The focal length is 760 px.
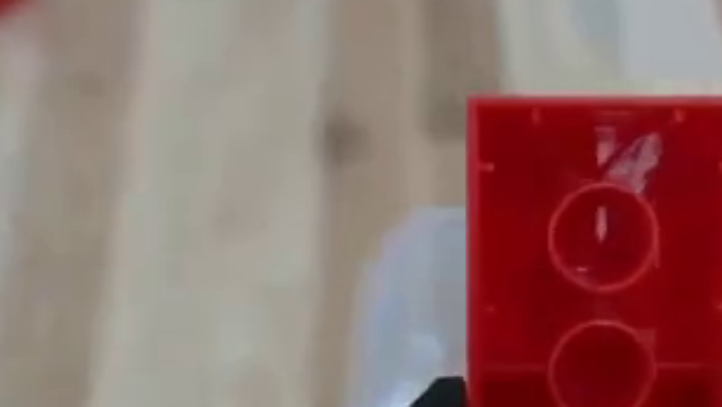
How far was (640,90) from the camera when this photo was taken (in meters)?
0.315

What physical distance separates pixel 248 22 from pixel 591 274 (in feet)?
1.012

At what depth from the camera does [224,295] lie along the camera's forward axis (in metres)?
0.319

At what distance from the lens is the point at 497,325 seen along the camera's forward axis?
89mm

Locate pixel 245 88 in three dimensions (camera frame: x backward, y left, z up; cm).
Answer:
(-35.8, 4.9, 5.0)

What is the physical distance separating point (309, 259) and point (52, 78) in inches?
6.07

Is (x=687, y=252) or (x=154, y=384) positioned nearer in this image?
(x=687, y=252)

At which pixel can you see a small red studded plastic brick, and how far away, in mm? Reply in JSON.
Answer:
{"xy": [607, 363], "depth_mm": 86}

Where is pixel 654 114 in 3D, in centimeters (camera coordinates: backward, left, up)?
(-8.6, -3.4, 1.1)

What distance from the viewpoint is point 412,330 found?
295mm

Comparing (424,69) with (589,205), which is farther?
(424,69)

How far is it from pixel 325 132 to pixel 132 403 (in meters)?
0.134

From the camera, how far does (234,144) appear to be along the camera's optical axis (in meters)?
0.347

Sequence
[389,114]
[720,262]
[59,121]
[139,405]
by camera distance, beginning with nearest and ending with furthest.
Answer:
[720,262] < [139,405] < [389,114] < [59,121]

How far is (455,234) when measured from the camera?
0.307 meters

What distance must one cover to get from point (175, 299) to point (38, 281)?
6.0 cm

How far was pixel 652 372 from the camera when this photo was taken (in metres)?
0.084

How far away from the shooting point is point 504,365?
0.291 ft
